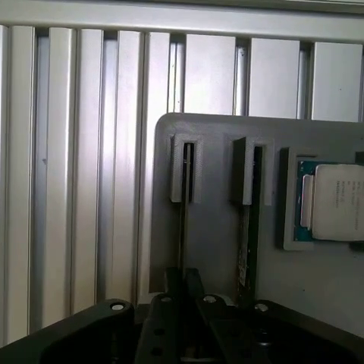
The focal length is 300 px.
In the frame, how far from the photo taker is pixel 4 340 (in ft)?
0.554

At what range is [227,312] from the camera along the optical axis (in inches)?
3.97

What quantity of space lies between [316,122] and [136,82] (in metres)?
0.110

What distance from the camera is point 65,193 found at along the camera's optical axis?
0.569 feet

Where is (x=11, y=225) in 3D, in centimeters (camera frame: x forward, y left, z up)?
(17.0, 10.2, -2.6)

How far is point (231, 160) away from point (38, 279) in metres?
0.136

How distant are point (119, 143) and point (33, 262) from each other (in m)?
0.089

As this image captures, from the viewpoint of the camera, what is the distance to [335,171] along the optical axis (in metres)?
0.169

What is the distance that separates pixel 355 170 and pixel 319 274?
65mm

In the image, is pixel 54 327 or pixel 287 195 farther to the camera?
pixel 287 195

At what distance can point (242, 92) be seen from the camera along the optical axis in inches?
7.32

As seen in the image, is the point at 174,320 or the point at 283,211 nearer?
the point at 174,320

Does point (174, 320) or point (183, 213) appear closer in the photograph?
point (174, 320)

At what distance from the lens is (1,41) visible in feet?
0.547

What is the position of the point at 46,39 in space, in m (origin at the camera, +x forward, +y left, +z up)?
(0.174, 0.082, 0.086)

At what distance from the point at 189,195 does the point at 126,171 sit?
0.150ft

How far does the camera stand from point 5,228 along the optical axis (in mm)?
170

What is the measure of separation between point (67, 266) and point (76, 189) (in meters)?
0.047

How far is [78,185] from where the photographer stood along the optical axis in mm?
175

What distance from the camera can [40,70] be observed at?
0.173 m

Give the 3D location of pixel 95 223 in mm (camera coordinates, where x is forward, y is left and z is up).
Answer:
(176, 52, -25)
